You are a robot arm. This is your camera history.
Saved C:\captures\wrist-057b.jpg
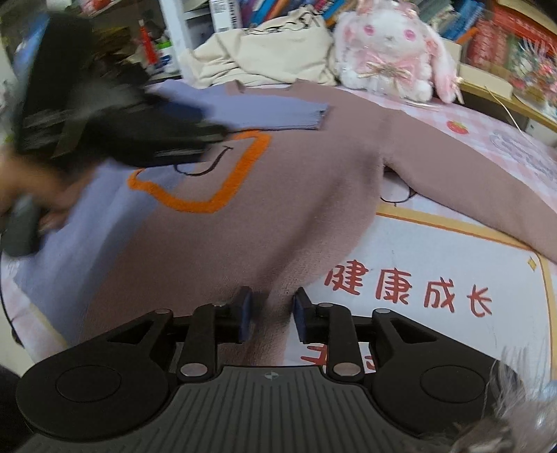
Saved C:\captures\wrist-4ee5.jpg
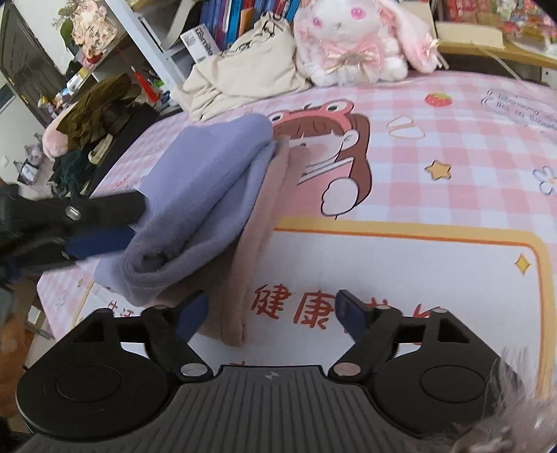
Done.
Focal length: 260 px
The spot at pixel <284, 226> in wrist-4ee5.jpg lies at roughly 22.9 cm from the camera.
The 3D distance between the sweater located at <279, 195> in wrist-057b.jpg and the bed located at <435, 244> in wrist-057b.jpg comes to 13.9 cm.
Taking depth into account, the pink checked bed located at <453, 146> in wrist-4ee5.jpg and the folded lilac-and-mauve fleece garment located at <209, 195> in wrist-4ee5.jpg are 23.7 cm apart.
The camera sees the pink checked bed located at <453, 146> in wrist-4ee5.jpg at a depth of 19.9 cm.
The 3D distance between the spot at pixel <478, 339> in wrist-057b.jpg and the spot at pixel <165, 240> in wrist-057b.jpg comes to 25.4 cm.
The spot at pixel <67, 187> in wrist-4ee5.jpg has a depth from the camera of 69.9 cm.
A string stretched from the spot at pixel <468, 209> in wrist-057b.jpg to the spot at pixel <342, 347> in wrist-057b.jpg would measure 21.2 cm.
